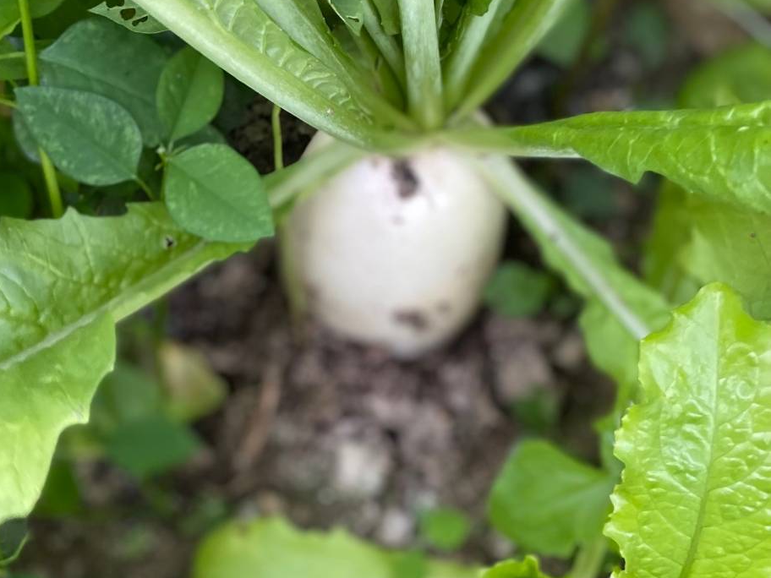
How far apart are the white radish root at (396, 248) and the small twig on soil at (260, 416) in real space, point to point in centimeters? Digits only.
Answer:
9.6
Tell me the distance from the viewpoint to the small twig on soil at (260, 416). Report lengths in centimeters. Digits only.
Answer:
48.1
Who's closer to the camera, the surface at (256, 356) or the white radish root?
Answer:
white radish root
